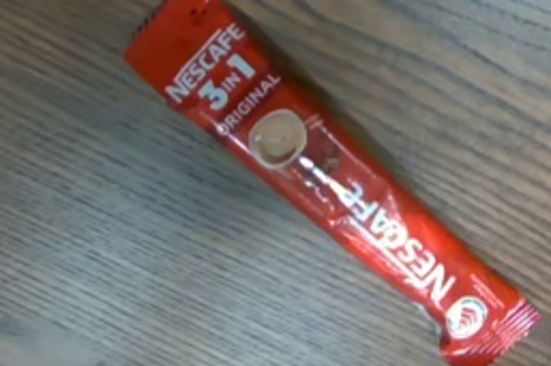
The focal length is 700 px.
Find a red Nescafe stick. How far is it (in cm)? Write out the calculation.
Position in the image: (200, 58)
Edge pixels: (155, 13), (502, 353)
Apparent span = √((502 − 155)² + (353 − 13)²) = 486 px
True span ≈ 15.6 cm
Distance from the camera = focal length × true span / apparent span = 700 × 15.6 / 486 = 22.5 cm
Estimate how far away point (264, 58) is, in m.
0.209
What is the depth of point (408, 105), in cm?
21.5
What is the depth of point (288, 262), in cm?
23.4
